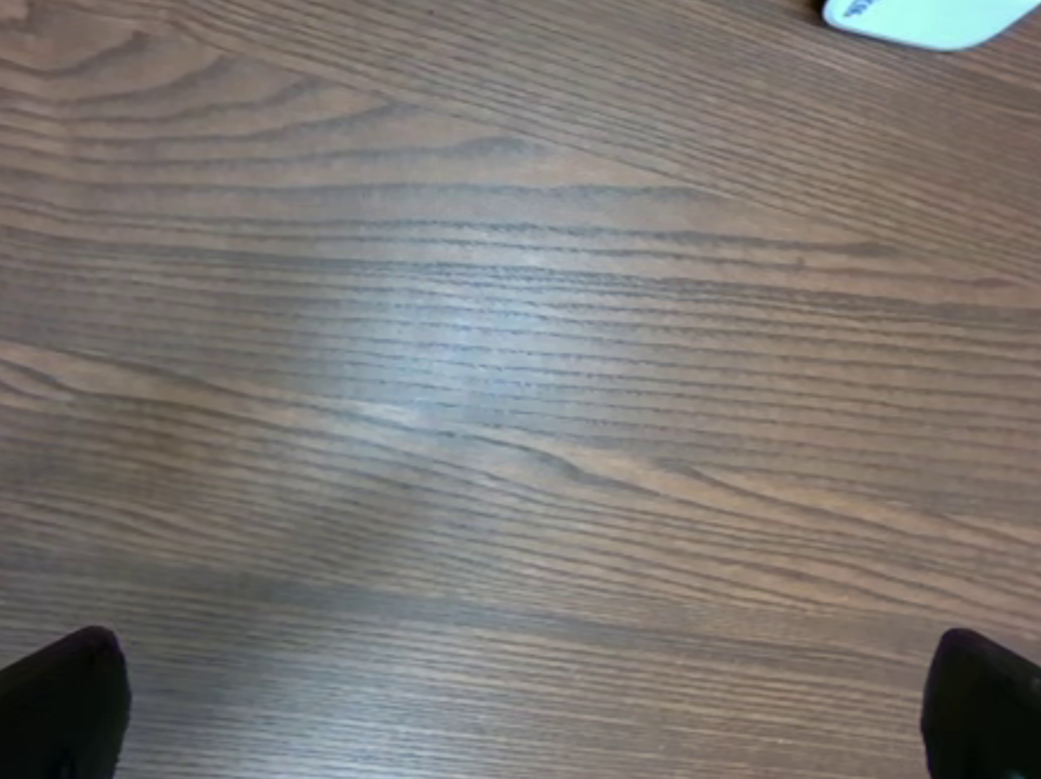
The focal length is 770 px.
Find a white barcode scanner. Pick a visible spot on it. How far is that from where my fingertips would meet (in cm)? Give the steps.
Where the fingertips would meet: at (504, 672), depth ≈ 9.5 cm
White barcode scanner: at (936, 12), depth ≈ 32.8 cm
Forward = object depth - fingertip depth = 32.8 - 9.5 = 23.3 cm
Right of the fingertips ≈ 18.5 cm
Down from the fingertips ≈ -20.3 cm
Total distance = √(forward² + right² + down²) = √(23.3² + 18.5² + (-20.3)²) = 36.0 cm
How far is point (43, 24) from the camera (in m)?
0.271
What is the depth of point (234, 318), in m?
0.289
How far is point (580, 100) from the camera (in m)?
0.322
